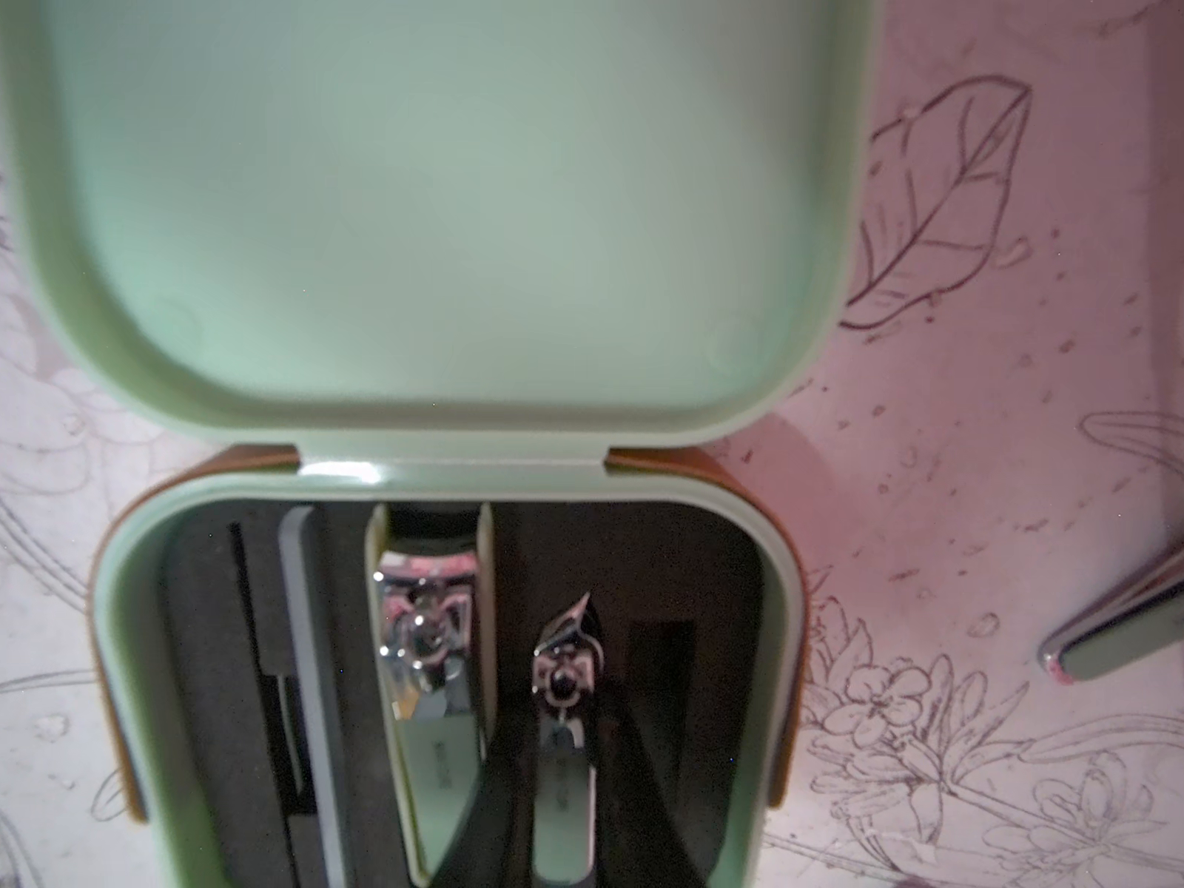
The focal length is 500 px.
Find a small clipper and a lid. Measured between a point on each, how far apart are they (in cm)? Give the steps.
Small clipper: pixel (567, 664), depth ≈ 8.6 cm
Lid: pixel (370, 223), depth ≈ 7.4 cm
Offset across the image ≈ 7.2 cm
Depth offset = 8.6 − 7.4 = 1.2 cm
Distance = √(offset across the image² + depth offset²) = √(7.2² + 1.2²) = 7.3 cm
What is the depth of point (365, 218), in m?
0.073
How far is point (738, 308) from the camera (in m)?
0.081
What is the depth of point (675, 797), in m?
0.096
